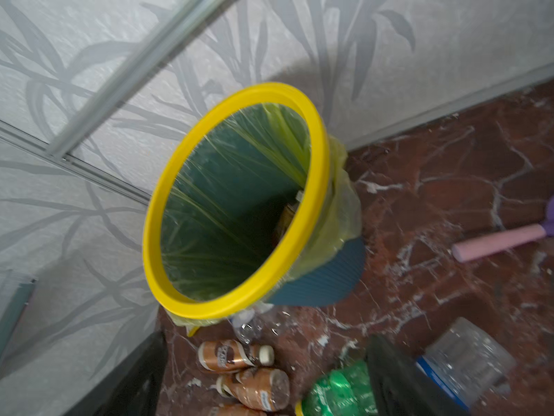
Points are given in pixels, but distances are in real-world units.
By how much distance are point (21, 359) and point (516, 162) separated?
1047 millimetres

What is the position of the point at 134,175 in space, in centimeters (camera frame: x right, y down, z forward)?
(-45.9, -9.7, 72.4)

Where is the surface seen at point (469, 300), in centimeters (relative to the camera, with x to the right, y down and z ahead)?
(27.5, 12.5, 35.4)

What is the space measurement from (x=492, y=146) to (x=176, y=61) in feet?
1.85

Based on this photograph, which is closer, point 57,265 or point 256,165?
point 256,165

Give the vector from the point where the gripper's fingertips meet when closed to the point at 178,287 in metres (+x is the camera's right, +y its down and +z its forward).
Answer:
(-0.109, 0.036, 0.174)

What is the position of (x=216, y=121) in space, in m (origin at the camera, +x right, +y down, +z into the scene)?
(-0.093, -0.123, 0.352)

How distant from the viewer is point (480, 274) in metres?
0.36

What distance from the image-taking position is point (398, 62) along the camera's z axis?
0.43 meters

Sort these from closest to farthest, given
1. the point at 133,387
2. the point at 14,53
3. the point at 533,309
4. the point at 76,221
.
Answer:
the point at 133,387 < the point at 533,309 < the point at 14,53 < the point at 76,221

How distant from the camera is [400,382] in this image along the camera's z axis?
0.07 m

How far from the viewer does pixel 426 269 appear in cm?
39.5

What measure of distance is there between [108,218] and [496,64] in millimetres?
997

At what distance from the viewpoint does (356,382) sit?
0.34 m

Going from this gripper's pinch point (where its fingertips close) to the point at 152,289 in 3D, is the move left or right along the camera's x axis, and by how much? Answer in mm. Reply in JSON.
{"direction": "left", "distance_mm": 138}

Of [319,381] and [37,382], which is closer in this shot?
[319,381]

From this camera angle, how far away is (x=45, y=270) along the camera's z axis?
0.57m

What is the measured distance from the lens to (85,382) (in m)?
0.59

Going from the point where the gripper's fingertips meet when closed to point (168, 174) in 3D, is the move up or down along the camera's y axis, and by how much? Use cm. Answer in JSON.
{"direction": "up", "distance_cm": 10.0}

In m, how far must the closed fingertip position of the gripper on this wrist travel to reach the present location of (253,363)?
0.43

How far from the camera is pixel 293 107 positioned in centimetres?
26.3

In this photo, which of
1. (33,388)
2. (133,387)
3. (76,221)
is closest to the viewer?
(133,387)

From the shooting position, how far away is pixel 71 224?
2.071 feet

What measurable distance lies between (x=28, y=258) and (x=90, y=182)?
246 mm

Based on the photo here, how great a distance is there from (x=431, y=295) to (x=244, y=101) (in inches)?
15.46

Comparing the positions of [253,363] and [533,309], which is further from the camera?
[253,363]

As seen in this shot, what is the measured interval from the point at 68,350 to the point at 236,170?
648 mm
